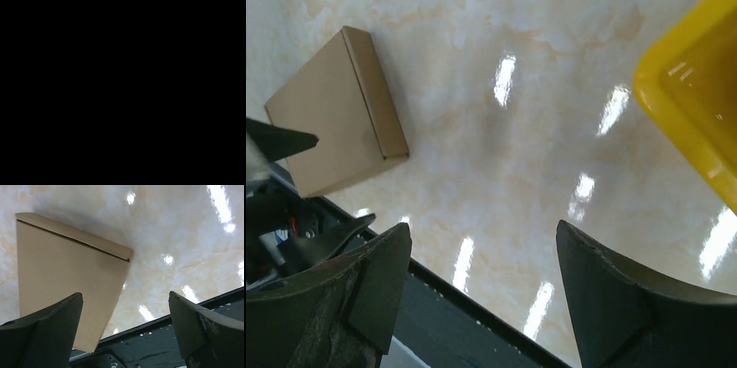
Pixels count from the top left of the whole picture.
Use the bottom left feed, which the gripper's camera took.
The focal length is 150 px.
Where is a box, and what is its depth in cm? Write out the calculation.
Pixel: (65, 280)
Edges: (17, 266), (116, 303)
Span in the image = √((116 - 17)² + (303 - 266)²) = 106 px
Physical span ≈ 13.4 cm
Distance from the camera = focal length · physical span / span in the image = 150 · 13.4 / 106 = 19.0 cm
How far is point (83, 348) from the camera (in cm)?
26.2
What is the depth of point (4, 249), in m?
0.21
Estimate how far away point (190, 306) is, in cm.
10.1
